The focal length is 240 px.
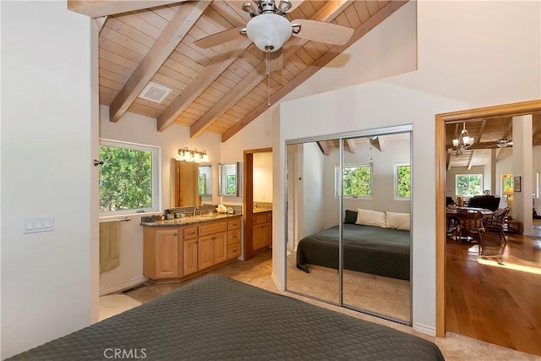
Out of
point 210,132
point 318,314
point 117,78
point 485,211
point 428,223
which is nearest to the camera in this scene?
point 318,314

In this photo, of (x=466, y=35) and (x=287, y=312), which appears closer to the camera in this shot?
(x=287, y=312)

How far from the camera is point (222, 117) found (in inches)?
173

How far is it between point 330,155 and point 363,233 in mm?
1039

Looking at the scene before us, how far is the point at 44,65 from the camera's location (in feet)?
5.86

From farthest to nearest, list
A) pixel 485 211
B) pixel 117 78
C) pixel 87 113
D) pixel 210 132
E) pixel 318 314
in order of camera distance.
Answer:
pixel 485 211
pixel 210 132
pixel 117 78
pixel 87 113
pixel 318 314

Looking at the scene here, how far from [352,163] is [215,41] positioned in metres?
1.93

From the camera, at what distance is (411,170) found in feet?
8.07

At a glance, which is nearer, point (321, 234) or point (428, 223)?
point (428, 223)

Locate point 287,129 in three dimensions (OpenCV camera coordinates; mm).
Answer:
(234, -685, 3307)

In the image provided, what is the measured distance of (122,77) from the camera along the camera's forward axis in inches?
114

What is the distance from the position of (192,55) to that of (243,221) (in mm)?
2855

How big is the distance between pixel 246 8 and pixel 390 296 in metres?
3.23

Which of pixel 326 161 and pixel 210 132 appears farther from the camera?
pixel 210 132

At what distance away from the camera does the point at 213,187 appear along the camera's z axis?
4.72m

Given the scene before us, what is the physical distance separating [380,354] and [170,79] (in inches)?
136

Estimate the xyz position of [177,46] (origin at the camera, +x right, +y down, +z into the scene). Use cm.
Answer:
(-105, -152, 279)

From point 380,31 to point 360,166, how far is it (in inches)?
86.8

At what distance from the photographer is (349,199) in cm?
296

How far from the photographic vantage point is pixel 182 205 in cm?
417

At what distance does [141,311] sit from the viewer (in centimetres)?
150

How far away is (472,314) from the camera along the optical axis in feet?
8.57

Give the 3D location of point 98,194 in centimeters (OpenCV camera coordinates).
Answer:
(-150, 12, 214)
